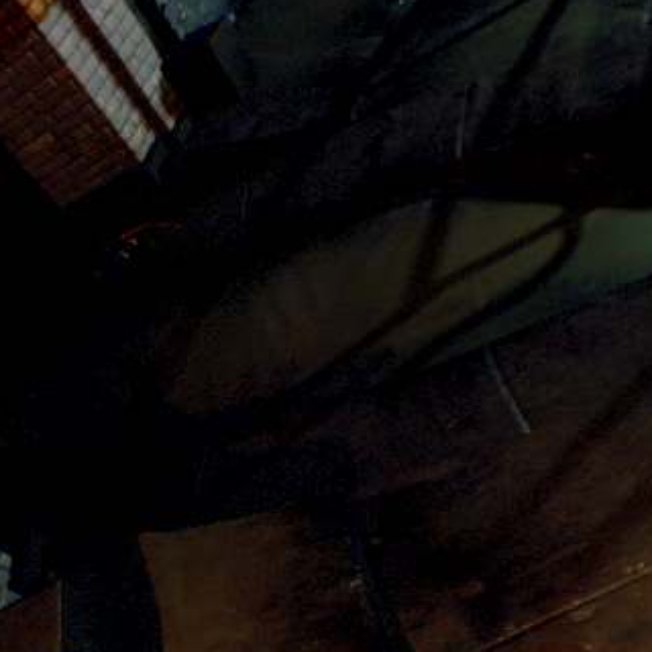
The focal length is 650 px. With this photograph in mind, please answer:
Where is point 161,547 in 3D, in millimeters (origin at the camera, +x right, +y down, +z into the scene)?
(-707, 952, 2617)

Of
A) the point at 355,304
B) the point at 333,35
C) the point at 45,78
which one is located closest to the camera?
the point at 355,304

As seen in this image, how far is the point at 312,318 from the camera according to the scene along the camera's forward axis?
3.88 meters

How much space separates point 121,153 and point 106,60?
1.99ft

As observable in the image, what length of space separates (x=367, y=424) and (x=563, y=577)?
3.58 feet

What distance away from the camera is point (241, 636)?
7.37 feet

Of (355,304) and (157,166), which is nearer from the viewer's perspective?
(355,304)

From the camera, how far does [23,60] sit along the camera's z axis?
452 centimetres

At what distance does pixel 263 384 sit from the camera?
3688mm

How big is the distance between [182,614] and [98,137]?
3.74 metres

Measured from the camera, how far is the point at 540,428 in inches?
99.5

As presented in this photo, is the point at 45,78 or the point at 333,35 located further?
the point at 333,35

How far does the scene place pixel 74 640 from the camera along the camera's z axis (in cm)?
193

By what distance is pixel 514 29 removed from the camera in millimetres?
4488

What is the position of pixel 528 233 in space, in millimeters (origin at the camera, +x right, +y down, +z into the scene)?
(1000, -429, 3724)

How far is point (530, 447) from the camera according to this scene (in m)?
2.49

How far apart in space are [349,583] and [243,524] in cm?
57

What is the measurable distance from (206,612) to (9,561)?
108cm

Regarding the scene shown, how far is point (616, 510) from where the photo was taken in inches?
86.8

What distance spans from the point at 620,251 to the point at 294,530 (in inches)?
83.1

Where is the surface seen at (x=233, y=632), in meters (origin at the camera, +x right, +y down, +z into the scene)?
(-0.35, 1.15, 2.26)

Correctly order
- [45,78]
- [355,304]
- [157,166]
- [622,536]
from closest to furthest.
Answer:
1. [622,536]
2. [355,304]
3. [45,78]
4. [157,166]
